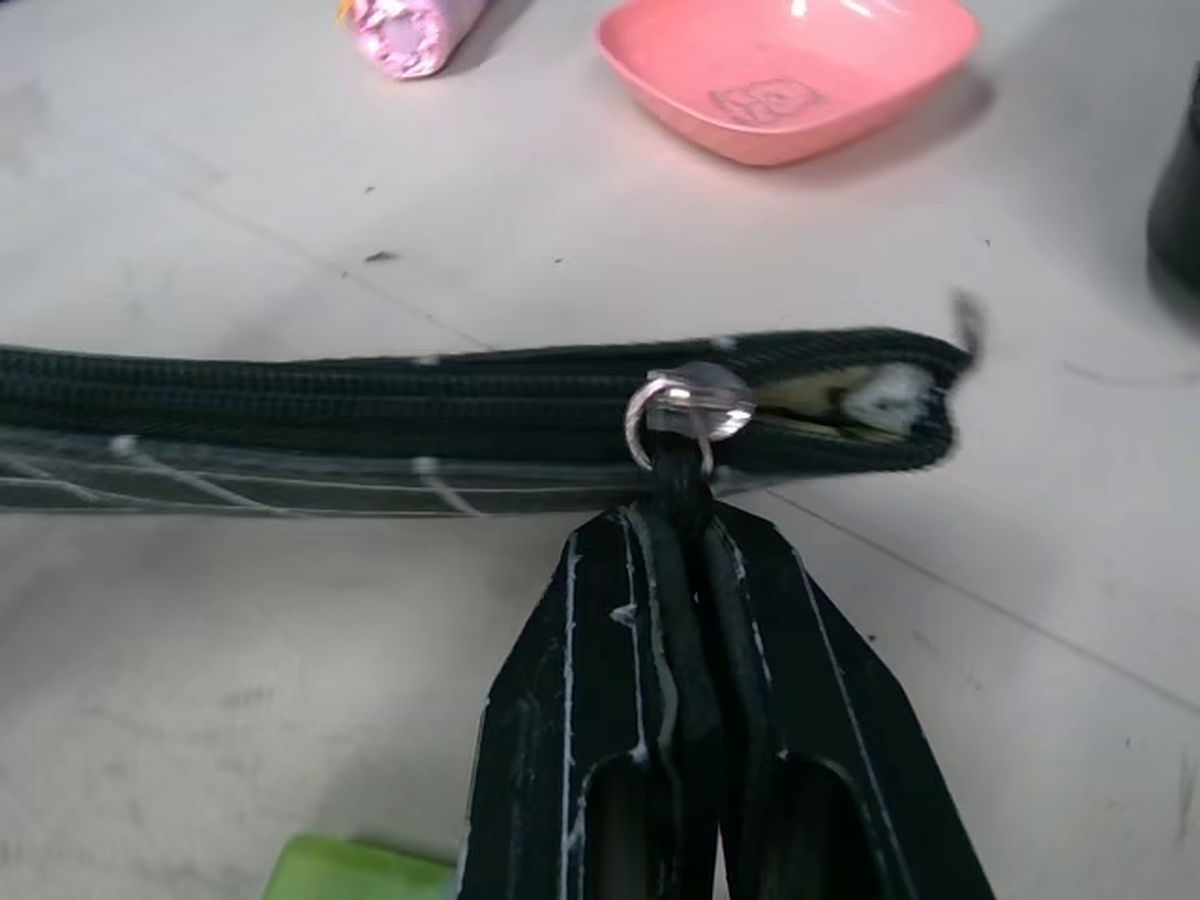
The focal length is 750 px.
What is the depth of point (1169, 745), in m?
0.156
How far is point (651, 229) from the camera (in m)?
0.284
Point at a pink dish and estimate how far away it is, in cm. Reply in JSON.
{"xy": [769, 83], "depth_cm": 32.3}
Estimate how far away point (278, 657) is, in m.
0.191
